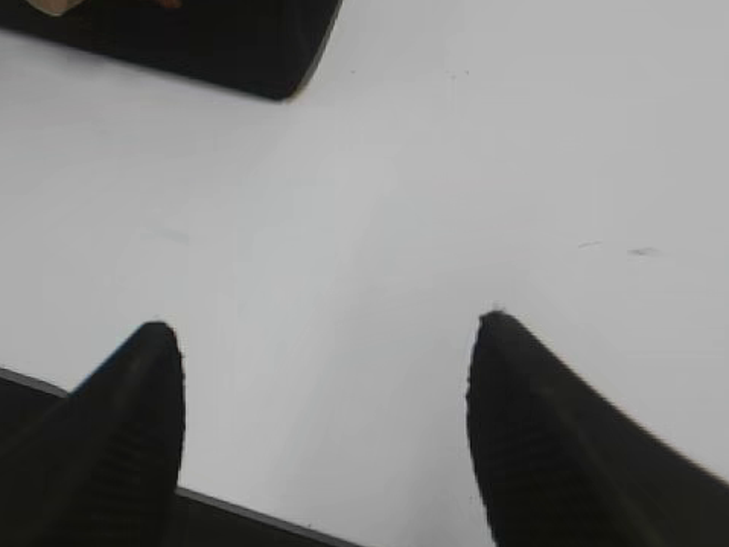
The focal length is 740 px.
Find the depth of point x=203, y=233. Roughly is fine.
about 0.38 meters
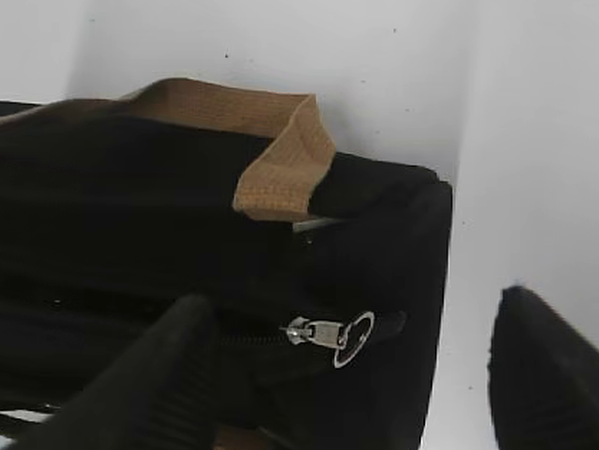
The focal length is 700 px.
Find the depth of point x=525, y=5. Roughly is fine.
about 0.39 meters
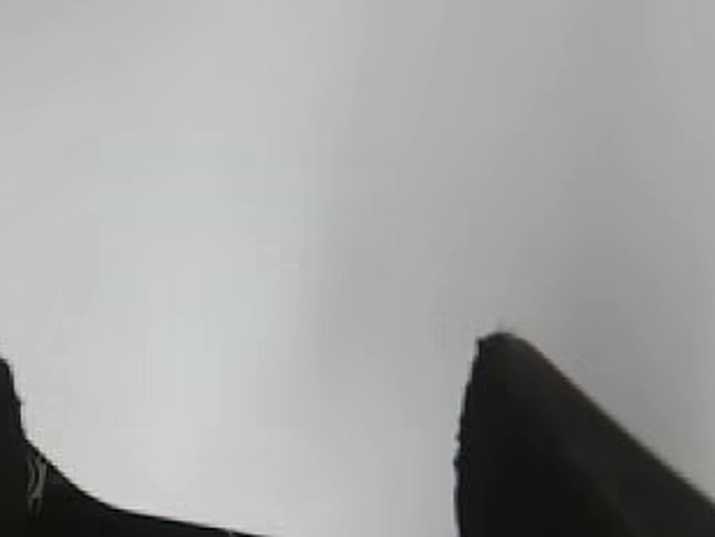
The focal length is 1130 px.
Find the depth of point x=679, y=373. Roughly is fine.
about 0.38 meters
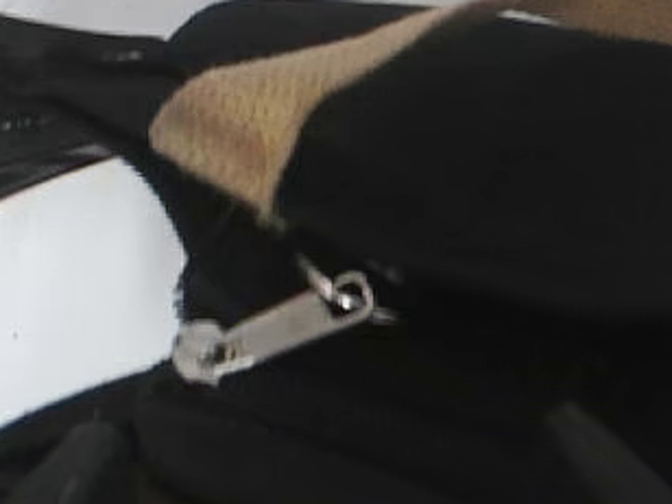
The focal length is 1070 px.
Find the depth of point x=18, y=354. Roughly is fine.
about 0.40 meters
